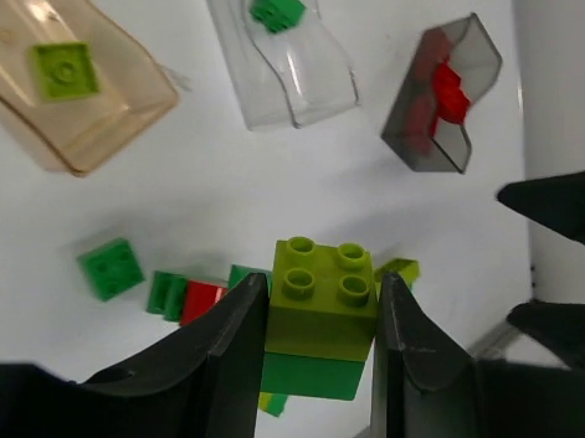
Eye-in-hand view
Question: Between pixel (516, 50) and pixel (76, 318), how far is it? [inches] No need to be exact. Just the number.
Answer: 27

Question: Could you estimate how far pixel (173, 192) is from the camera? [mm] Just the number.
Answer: 376

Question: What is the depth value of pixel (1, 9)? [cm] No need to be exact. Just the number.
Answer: 30

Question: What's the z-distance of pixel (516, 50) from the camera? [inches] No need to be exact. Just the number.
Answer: 28

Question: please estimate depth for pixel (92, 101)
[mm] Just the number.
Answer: 337

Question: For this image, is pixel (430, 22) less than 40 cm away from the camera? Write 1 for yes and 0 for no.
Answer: 0

